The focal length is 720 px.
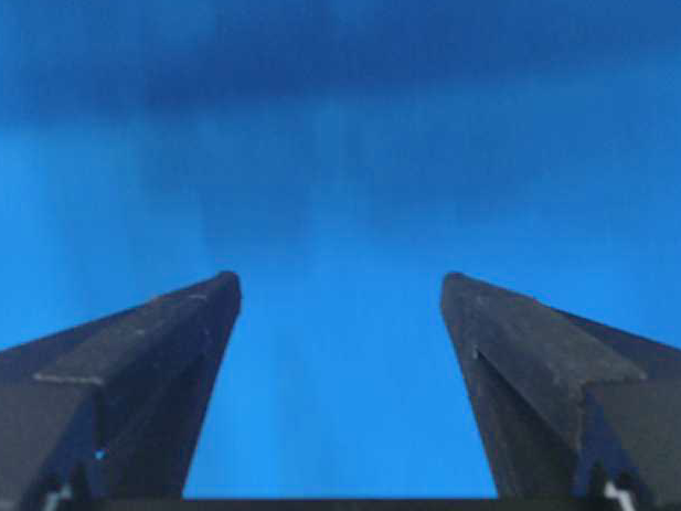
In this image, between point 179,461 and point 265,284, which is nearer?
point 179,461

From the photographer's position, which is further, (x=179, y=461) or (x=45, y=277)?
(x=45, y=277)

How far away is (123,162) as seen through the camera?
189 mm

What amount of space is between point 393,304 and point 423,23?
0.07m

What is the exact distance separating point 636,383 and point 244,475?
15.1 centimetres

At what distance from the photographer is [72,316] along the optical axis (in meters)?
0.20

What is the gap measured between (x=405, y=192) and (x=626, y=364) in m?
0.11

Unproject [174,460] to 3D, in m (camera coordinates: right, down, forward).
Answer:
(-0.031, 0.038, 0.133)

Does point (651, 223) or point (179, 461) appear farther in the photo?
point (651, 223)

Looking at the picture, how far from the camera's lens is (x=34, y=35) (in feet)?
0.59

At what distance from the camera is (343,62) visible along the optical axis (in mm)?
185

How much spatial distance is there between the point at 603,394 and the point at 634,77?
5.04 inches

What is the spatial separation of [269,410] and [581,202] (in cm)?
10.6

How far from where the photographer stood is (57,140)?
0.19 meters

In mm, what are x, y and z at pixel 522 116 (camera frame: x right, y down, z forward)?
(48, -37, 191)

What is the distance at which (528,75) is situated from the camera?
0.19m

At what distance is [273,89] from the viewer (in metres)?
0.19

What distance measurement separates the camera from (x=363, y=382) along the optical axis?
0.21 m

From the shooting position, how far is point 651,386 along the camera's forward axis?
8.9 centimetres

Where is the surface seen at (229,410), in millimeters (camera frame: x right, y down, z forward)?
(-33, 45, 210)

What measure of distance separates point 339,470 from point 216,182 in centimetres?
9.4
